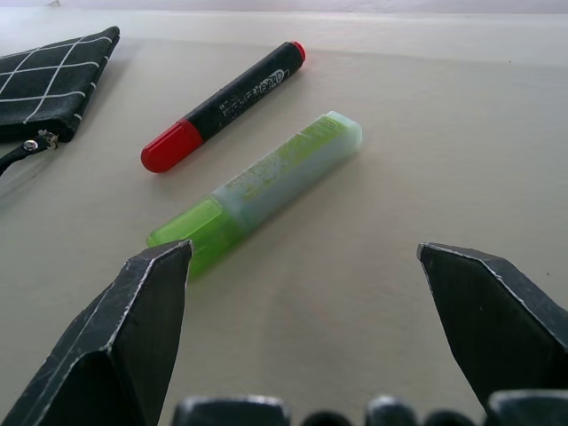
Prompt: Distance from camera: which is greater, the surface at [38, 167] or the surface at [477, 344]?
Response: the surface at [38, 167]

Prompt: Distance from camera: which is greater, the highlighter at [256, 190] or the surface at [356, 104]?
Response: the surface at [356, 104]

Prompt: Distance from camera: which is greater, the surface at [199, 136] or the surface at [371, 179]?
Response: the surface at [199, 136]

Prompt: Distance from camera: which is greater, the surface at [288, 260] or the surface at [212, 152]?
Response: the surface at [212, 152]

